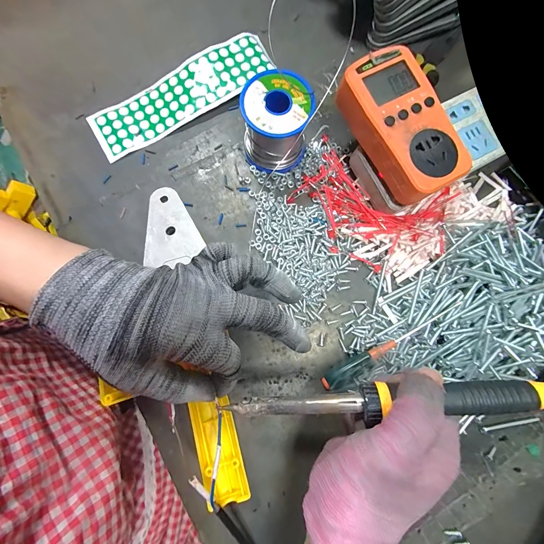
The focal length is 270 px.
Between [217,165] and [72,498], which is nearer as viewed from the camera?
[72,498]

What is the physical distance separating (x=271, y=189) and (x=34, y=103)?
0.938ft

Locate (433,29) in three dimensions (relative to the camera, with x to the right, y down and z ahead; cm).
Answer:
(19.2, -28.8, 31.9)

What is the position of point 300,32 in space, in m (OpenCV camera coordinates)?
(0.035, -0.295, 0.329)

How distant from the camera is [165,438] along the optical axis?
0.251m

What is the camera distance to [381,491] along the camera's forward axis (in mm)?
148

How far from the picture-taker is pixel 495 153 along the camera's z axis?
27.2 centimetres

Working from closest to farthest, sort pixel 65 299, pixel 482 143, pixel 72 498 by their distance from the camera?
pixel 65 299 < pixel 72 498 < pixel 482 143

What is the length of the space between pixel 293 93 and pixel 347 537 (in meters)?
0.325

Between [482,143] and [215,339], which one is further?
[482,143]

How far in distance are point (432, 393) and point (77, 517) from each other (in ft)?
0.749

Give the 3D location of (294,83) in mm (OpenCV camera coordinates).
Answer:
(21, -172, 245)

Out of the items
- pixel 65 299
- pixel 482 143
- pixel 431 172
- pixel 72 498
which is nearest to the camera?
pixel 65 299

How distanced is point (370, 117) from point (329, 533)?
0.295 m

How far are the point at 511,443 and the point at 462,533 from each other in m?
0.094

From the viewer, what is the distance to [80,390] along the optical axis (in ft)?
0.764

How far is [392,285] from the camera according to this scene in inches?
10.88

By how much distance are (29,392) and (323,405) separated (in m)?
0.207

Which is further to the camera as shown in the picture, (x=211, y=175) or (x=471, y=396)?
(x=211, y=175)

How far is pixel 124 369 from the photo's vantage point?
15.5cm

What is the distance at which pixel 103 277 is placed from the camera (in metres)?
0.161

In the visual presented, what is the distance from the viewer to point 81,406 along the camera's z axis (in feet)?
0.720

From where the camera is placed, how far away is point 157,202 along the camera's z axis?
0.270 m
